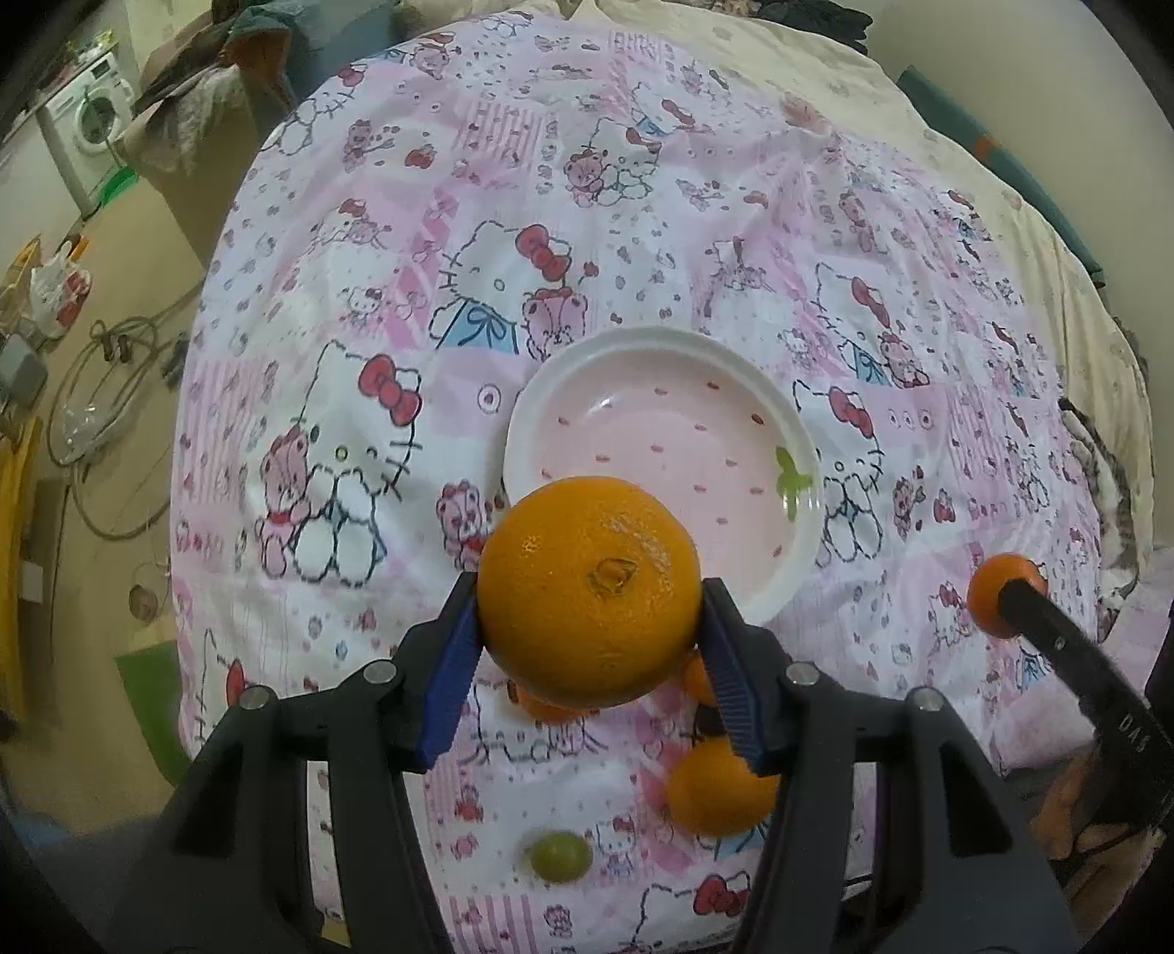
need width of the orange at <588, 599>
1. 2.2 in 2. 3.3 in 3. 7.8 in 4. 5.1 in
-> 1.
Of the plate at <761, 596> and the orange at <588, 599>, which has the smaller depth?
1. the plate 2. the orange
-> 2.
